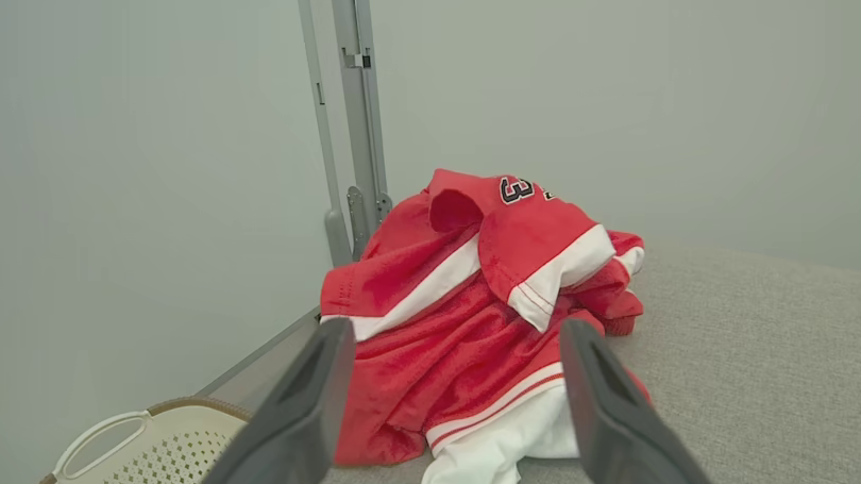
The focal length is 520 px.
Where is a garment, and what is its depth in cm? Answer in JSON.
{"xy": [490, 263], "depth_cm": 30.8}
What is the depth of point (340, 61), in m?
0.896
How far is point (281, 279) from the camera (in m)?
0.881
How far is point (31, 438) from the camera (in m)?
0.569
